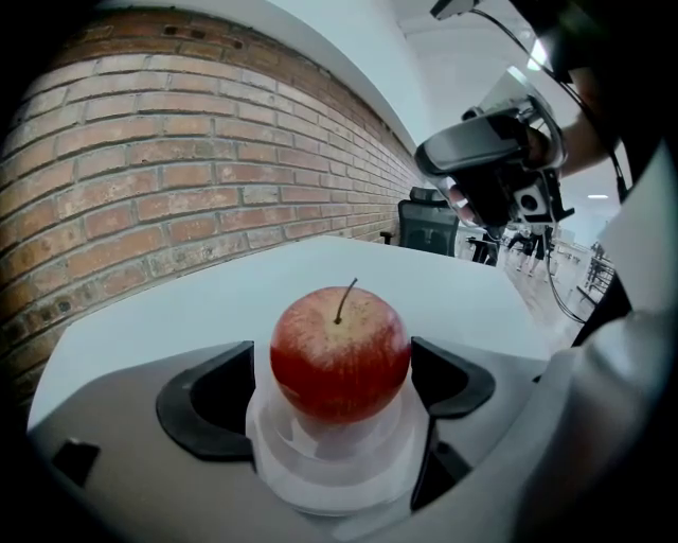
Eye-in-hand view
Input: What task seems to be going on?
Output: Grasping or placing an apple
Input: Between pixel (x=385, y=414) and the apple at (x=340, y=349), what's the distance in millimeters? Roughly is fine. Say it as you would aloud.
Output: seventy-four millimetres
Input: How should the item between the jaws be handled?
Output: Grip it gently around its sides so it doesn't get bruised.
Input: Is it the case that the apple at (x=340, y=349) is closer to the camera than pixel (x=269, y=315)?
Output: yes
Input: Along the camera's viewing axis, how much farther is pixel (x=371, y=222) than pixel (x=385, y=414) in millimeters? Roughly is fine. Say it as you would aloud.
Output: eight hundred seventy-two millimetres
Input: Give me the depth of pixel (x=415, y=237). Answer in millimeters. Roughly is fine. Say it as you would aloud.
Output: one thousand one hundred ninety-five millimetres
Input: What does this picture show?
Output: A red apple sits on a white round support between gripper jaws over a white table, with a brick wall, an office chair and another mechanical device behind.
